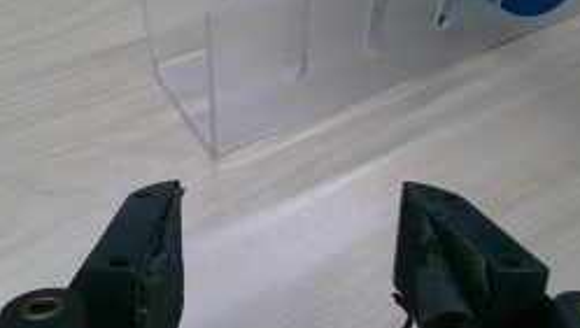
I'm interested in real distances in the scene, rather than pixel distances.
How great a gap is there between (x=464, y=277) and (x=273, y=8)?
0.378 ft

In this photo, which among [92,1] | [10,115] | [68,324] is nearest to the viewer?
[68,324]

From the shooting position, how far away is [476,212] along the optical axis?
0.09 m

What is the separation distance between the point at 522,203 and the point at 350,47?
3.58 inches

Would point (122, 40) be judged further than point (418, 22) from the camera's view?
Yes

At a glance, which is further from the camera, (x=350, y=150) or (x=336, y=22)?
(x=350, y=150)

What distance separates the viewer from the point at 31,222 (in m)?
0.18

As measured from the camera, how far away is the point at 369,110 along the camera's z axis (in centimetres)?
23.3

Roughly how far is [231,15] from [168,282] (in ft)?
0.33

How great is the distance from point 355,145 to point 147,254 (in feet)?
0.49

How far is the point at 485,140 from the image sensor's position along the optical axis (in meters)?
0.23

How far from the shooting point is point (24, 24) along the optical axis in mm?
257

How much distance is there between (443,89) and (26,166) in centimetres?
18.9

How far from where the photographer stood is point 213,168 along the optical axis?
202 millimetres

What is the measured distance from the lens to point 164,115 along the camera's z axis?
0.22 m

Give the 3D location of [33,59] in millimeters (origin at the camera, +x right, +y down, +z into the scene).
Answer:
(-125, -51, 239)

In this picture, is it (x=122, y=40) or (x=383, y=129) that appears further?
(x=122, y=40)

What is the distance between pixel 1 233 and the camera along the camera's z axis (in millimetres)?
173

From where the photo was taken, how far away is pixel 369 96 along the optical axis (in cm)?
23.9

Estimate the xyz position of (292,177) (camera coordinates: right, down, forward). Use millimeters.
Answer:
(1, 6, 203)

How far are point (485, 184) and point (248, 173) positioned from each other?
0.10 metres

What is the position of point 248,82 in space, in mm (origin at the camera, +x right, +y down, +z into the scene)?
(-15, -29, 184)

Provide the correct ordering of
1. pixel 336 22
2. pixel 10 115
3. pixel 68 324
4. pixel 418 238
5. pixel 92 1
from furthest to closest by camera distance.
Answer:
pixel 92 1, pixel 10 115, pixel 336 22, pixel 418 238, pixel 68 324
